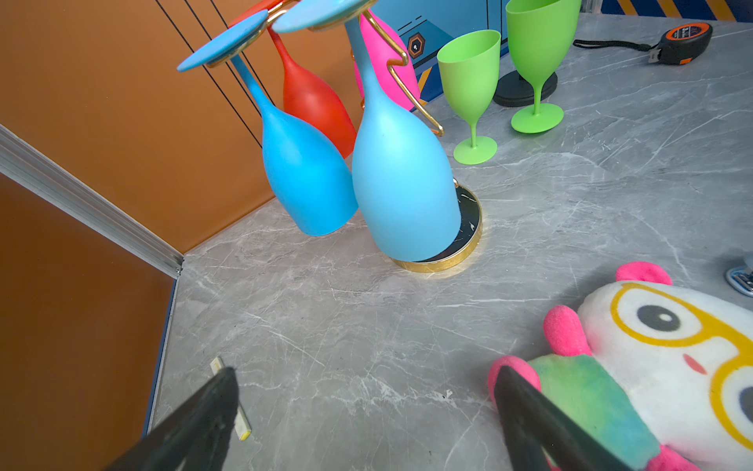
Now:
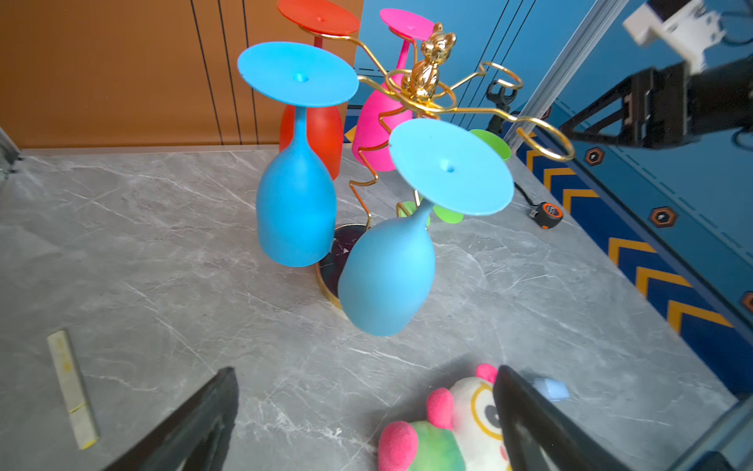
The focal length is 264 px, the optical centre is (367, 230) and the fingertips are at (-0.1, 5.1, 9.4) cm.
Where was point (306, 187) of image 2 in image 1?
[290, 144]
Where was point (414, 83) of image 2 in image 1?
out of view
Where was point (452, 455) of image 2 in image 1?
[599, 384]
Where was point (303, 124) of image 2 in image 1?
[257, 88]
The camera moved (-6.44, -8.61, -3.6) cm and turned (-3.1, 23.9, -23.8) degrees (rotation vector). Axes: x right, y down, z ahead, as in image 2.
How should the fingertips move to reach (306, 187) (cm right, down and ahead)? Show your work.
In image 1: (290, 144)
Lens distortion: small
With the camera's turn undone = (290, 144) rotated by (3.1, -23.9, 23.8) degrees = (205, 52)
Parallax in y = 52 - 187 = -135 px
Pixels from centre = 52 - 230 = -178 px
Depth = (focal length * move down - pixels from centre * move ahead) / parallax = (264 * (-8.61) - (-178) * (-3.6)) / (-135) = (-2273.04 - 640.8) / (-135) = -2913.84 / (-135) = 21.6 cm
Right of the camera ~ -5.0 cm
Down from the camera ~ -3.3 cm
Offset = (right, down, depth) - fingertips = (-5.0, -3.3, 21.6) - (-0.1, 5.1, 9.4) = (-4.9, -8.4, 12.2) cm
Between the fingers? no
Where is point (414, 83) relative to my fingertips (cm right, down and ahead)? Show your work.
In image 1: out of view, so can't triangulate
Estimated depth ~ 22.6 cm
Right of the camera ~ 4.1 cm
Down from the camera ~ -11.8 cm
Offset = (right, down, depth) - fingertips = (4.1, -11.8, 22.6) - (-0.1, 5.1, 9.4) = (4.2, -16.9, 13.2) cm
Between the fingers? no
